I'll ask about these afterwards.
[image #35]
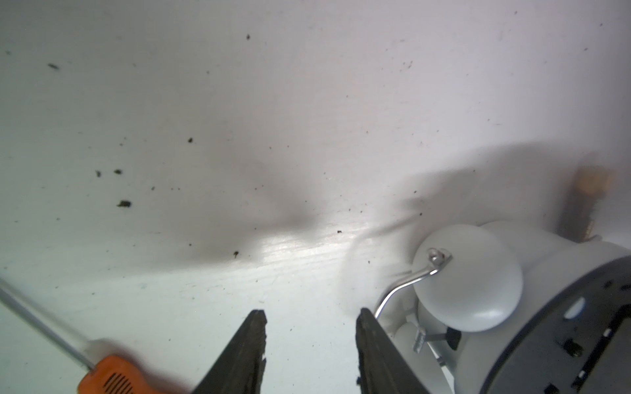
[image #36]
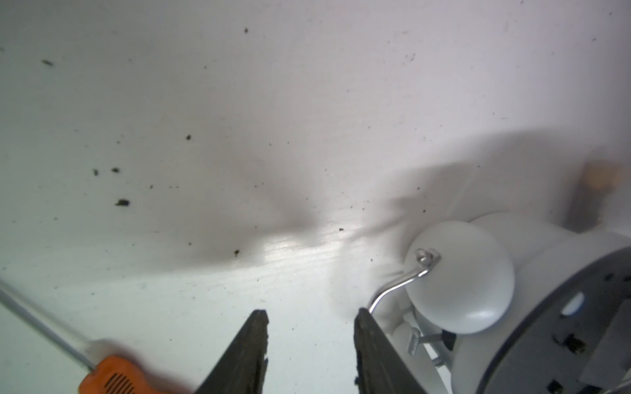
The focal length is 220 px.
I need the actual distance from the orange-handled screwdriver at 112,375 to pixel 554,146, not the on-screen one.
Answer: 26.4 centimetres.
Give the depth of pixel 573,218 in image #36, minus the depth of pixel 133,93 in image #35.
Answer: 7.5 centimetres.
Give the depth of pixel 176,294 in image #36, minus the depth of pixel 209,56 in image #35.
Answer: 2.8 centimetres.
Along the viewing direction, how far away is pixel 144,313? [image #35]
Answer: 11.0 centimetres.
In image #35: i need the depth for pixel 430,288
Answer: 11.2 centimetres.
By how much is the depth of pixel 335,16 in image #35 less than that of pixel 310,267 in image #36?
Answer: 3.6 centimetres.
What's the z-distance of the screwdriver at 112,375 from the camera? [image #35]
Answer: 10.6 centimetres.
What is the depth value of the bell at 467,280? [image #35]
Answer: 10.4 centimetres.
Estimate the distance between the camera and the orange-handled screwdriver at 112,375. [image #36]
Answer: 10.6 centimetres.
